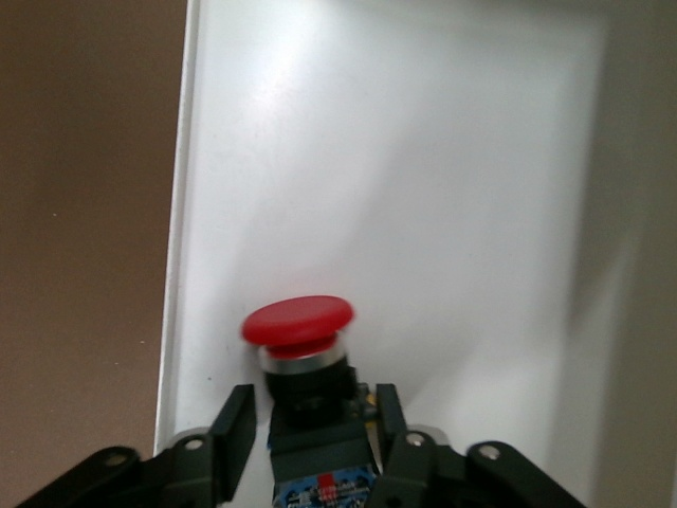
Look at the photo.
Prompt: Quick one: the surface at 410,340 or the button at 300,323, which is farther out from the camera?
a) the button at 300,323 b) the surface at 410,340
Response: b)

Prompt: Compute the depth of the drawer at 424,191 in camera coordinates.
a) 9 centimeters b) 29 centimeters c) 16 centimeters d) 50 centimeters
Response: c)

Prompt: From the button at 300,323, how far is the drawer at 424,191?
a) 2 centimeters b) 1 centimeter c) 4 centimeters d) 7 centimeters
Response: d)

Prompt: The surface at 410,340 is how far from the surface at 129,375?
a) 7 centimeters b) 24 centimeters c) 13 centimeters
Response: b)

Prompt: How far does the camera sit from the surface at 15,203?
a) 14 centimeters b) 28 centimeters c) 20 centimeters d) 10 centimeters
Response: b)

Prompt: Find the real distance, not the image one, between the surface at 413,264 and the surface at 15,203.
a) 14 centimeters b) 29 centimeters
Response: b)

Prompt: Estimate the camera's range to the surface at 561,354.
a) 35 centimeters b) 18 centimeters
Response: b)

